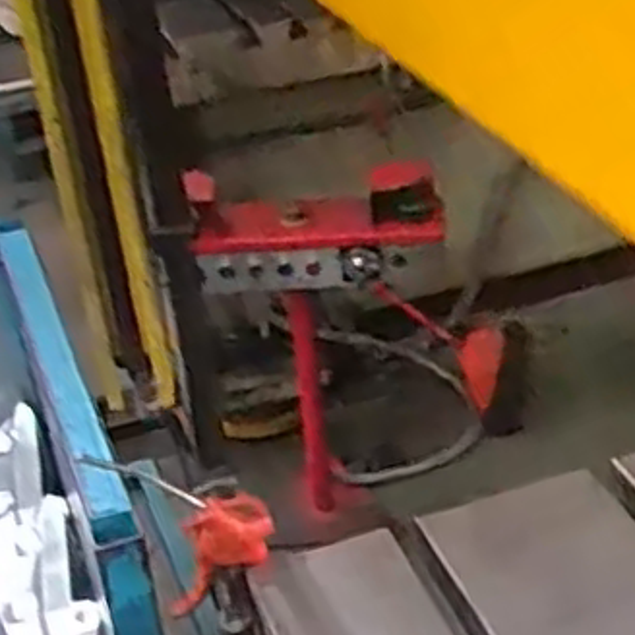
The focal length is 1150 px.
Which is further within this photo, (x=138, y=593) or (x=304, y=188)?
(x=304, y=188)

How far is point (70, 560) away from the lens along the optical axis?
121.8 cm

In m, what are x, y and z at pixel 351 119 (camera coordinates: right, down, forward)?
(0.056, -0.328, 1.935)

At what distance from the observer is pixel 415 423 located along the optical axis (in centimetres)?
230.1

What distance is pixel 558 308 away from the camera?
2.324m

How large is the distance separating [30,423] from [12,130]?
1649 millimetres

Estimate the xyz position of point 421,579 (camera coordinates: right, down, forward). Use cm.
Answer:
(7.3, 18.5, 80.4)

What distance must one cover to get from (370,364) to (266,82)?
63.3 cm

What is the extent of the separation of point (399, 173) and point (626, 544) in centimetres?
95.4

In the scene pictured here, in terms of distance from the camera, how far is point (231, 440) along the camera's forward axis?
87.97 inches

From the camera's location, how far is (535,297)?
2.315 m

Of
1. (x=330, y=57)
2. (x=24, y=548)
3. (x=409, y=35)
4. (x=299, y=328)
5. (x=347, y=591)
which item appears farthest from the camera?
(x=299, y=328)

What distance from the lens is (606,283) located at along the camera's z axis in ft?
7.664

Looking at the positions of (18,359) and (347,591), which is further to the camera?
(18,359)

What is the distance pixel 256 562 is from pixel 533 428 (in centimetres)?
153.8

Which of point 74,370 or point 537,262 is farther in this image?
point 537,262

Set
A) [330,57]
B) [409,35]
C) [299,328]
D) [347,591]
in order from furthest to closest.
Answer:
[299,328] > [330,57] > [347,591] > [409,35]

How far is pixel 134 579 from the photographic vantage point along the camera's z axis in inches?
33.24

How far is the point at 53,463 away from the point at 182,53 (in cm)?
77.3

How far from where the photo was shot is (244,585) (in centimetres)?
81.8

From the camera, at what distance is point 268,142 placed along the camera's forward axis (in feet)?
6.437

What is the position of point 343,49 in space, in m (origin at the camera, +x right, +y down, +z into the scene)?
(0.040, -0.420, 1.838)

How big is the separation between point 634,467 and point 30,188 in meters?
2.100
